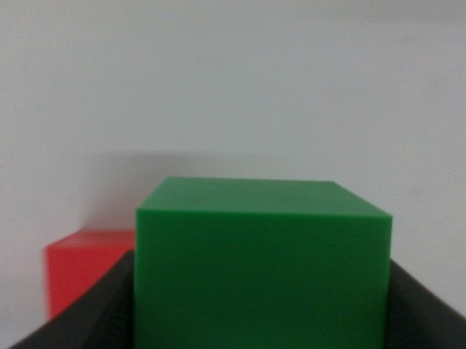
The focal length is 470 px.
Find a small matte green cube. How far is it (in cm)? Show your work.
Position in the image: (263, 250)
Edge pixels: (136, 263), (389, 263)
Apparent span = 389 − 136 = 253 px
True span ≈ 5.2 cm
Distance = focal length × true span / apparent span = 470 × 5.2 / 253 = 9.7 cm
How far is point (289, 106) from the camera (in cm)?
26.7
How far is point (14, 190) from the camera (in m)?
0.271
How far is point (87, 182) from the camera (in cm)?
27.0
